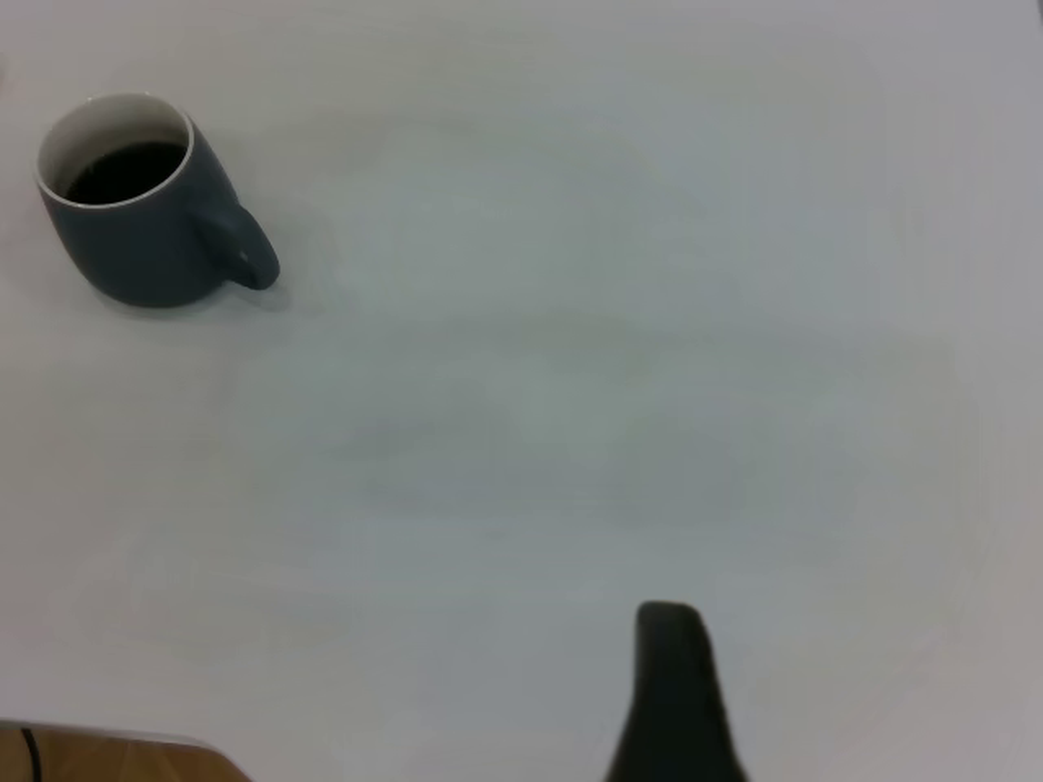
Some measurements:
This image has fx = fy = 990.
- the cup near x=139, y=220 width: 95 millimeters.
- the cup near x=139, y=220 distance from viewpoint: 503 millimeters.
